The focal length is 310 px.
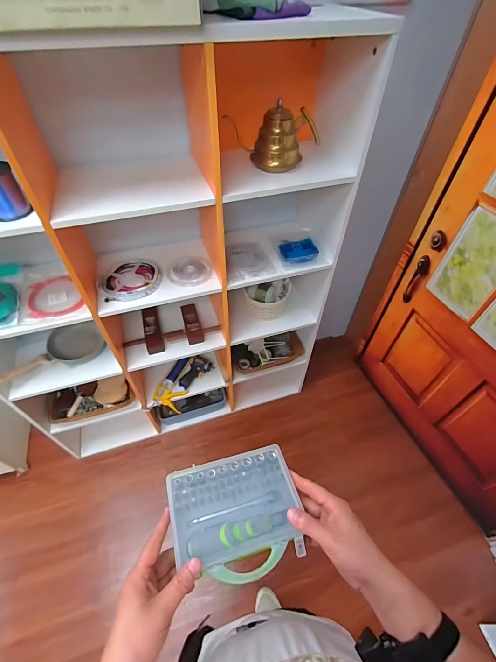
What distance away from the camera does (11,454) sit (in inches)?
60.78

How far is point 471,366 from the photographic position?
1197mm

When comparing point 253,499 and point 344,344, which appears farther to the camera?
point 344,344

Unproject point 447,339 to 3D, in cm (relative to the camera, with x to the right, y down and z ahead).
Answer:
(81.2, 3.3, 126.5)

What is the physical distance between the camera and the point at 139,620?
1.092ft

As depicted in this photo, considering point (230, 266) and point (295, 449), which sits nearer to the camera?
point (230, 266)

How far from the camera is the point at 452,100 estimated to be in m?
1.013

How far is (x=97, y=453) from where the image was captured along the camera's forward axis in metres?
1.592

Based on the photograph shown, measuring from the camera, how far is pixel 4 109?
0.597 meters

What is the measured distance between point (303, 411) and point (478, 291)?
101.6 centimetres

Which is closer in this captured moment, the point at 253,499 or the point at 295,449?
the point at 253,499

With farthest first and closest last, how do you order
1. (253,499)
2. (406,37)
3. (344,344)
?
(344,344) > (406,37) > (253,499)

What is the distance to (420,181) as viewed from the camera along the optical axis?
1.211m

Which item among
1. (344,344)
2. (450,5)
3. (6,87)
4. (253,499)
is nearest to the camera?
(253,499)

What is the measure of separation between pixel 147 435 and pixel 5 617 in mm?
863

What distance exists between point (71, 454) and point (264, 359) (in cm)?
107.6

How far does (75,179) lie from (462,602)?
2002 millimetres

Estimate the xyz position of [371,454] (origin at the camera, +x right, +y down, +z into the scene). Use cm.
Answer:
(64.1, 64.1, 160.9)

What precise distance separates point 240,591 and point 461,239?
5.062 feet

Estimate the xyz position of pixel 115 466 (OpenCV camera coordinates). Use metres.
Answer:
(-0.682, 0.694, 1.597)

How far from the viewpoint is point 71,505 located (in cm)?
151.6

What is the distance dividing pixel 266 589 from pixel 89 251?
1.438 metres

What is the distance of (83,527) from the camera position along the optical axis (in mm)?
1486
